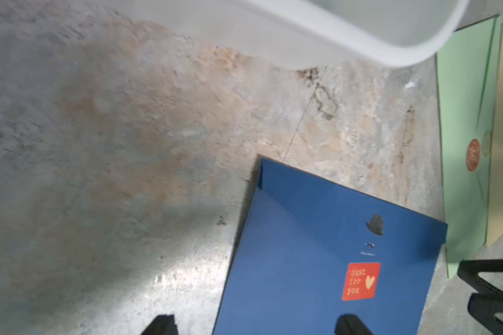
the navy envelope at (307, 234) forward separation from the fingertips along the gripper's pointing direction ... 7 centimetres
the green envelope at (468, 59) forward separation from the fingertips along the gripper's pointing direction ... 18 centimetres
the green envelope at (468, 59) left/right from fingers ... 19 centimetres right
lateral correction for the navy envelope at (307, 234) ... right
